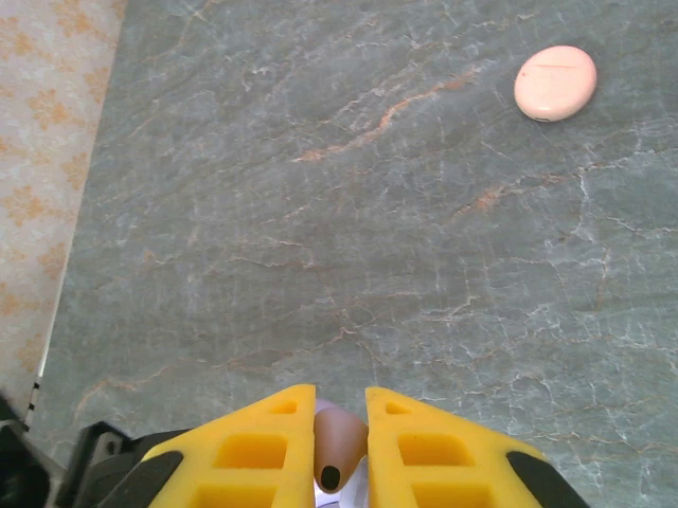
Question: I need to know which of pixel (461, 20) and pixel (563, 357) is farther from the camera.
Answer: Pixel (461, 20).

Question: Straight-line distance, pixel (121, 225) to pixel (358, 112)? A rough figure will do.
Answer: About 13 inches.

Question: camera to pixel (574, 474) distance pls
A rough figure will do.
Answer: About 10 inches.

Question: Is it the case that pixel (381, 149) lies farther from the camera than pixel (23, 354)? (yes/no)
Answer: No.

Question: Let me check the distance from pixel (574, 474) to pixel (381, 149). A rough figure will do.
Answer: About 10 inches.

Question: Pixel (23, 354) is how far from pixel (563, 357)? A rough figure will do.
Answer: About 28 inches.

Question: What's the range from the camera to pixel (121, 225)? A rough figure will do.
Answer: About 20 inches.

